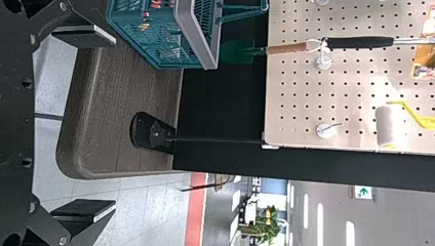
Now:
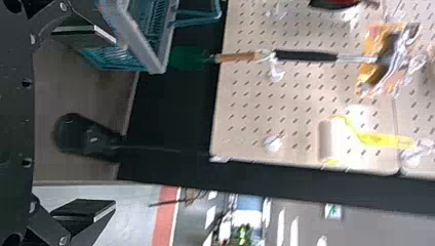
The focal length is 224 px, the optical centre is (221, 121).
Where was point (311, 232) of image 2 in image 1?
[338, 212]
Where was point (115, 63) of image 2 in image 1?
[170, 61]
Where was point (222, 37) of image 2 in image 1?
[264, 27]
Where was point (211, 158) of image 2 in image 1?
[264, 145]
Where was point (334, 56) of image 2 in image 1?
[390, 39]
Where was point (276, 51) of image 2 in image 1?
[327, 39]
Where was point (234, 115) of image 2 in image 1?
[284, 104]
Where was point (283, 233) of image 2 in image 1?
[309, 214]
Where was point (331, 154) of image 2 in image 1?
[391, 138]
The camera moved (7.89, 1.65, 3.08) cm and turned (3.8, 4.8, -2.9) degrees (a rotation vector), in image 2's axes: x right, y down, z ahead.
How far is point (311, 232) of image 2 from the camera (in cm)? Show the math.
Same point in image 1: (338, 212)
Lens distortion: small
Without the rotation = (338, 212) rotated by (-3.8, -4.8, 2.9) degrees = (313, 231)
Shift in x = 313 - 311 = 2 px, too small to triangulate
Estimated depth ≈ 363.4 cm
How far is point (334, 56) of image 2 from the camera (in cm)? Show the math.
Same point in image 1: (390, 39)
Lens distortion: small
Without the rotation = (390, 39) rotated by (-3.8, -4.8, 2.9) degrees = (363, 67)
Shift in x = 363 - 334 = 29 px
Pixels from centre = 363 - 221 = 142 px
Depth = (focal length · move right - pixels from centre · move ahead) / shift = (224 · 7.89 - 142 · 3.08) / 29 = (1767.36 - 437.36) / 29 = 1330 / 29 = 45.9 cm
